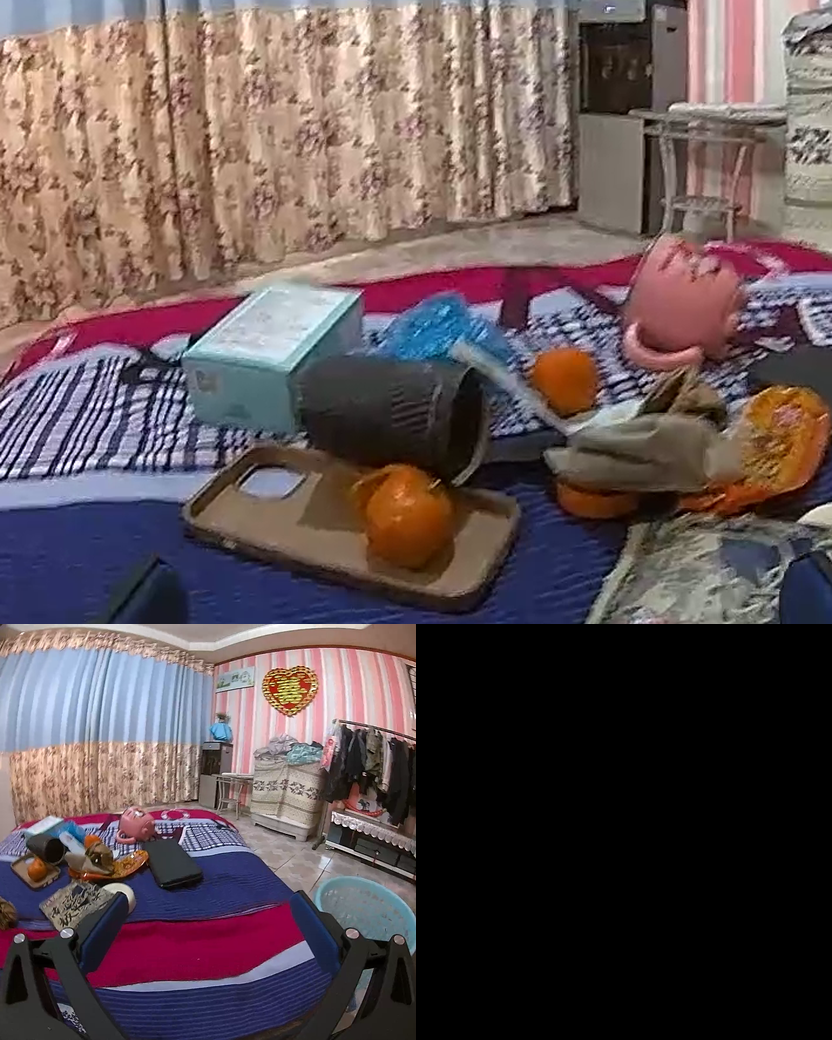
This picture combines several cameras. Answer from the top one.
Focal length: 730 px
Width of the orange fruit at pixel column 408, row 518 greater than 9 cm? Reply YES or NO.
NO
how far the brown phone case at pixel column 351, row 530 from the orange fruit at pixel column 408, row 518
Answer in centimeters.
roughly 4.0 cm
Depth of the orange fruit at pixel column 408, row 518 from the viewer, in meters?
Depth: 0.293 m.
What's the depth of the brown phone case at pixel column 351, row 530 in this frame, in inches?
12.5 in, roughly.
